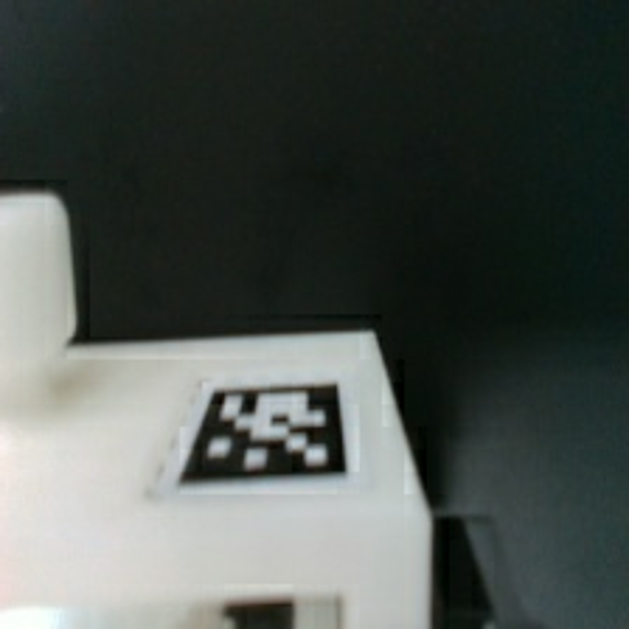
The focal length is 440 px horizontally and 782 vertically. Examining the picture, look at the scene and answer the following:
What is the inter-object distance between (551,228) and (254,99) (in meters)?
0.058

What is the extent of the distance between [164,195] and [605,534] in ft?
0.326

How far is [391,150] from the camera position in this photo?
3.26 inches

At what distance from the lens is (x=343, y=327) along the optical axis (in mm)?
88

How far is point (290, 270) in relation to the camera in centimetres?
8.6

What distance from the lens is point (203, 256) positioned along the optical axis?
8.6 centimetres

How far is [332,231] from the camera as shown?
0.279 feet

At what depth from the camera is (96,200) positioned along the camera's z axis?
84 millimetres

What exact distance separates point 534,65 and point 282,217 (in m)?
0.049

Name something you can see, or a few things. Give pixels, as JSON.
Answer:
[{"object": "white block", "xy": [29, 282]}]

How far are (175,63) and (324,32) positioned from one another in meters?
0.027

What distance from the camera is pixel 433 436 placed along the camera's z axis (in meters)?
0.091

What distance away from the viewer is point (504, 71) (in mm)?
81

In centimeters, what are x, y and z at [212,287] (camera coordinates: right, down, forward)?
(-2.1, -0.2, 8.6)

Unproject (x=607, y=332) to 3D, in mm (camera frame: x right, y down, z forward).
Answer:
(58, 3, 89)
